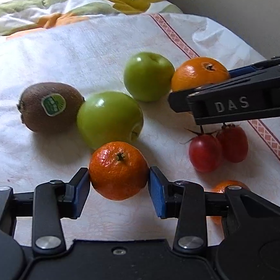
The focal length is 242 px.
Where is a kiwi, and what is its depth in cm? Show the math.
Pixel: (50, 106)
Opposite edges: (39, 132), (58, 82)
Size in the image = sqrt((58 - 39)**2 + (132 - 82)**2) = 53 px
Actual size ~ 4.9 cm
Depth = focal length * actual size / size in the image = 242 * 4.9 / 53 = 22.4 cm
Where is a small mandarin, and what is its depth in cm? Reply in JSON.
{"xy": [118, 168], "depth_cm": 13.4}
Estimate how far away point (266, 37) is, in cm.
68.4
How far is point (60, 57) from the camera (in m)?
0.315
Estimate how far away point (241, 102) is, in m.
0.114
